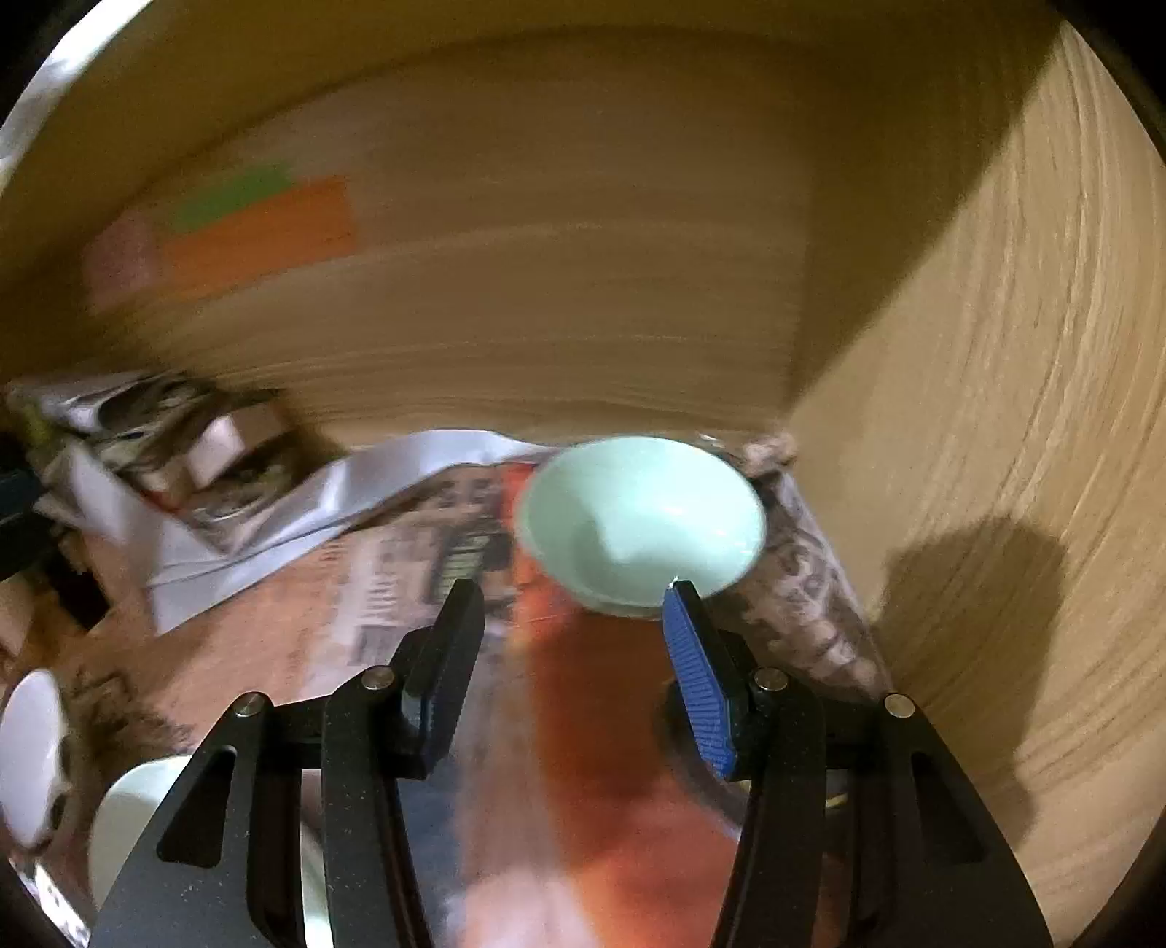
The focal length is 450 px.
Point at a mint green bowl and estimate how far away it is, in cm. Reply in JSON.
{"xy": [617, 518], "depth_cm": 31.4}
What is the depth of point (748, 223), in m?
0.247
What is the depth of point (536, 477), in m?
0.289
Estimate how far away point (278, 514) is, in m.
0.304
